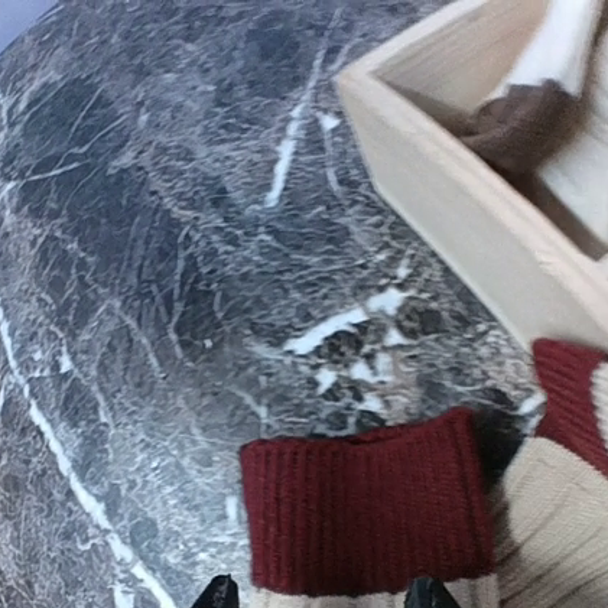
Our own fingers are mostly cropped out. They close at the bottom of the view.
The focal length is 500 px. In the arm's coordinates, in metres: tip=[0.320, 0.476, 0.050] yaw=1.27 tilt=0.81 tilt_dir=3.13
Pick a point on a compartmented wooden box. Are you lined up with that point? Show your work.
Compartmented wooden box: pixel (420, 83)
Where the gripper would land if it went straight down: (347, 587)
Offset right in the picture: about 0.029 m
Offset up in the picture: about 0.122 m
Picture right, in the arm's axes = (cos(yaw), sin(yaw)) = (cos(1.27), sin(1.27)) = (0.296, 0.955)
Picture up, in the arm's axes = (-sin(yaw), cos(yaw)) = (-0.955, 0.296)
Move = offset right * picture right + offset up * picture up = 0.029 * (0.296, 0.955) + 0.122 * (-0.955, 0.296) = (-0.108, 0.064) m
Goal = tip + move = (0.320, 0.476) + (-0.108, 0.064) = (0.212, 0.540) m
Length of the move = sqrt((-0.108)^2 + 0.064^2) = 0.126 m
Lined up (within 0.02 m)? 0.126 >= 0.02, so no
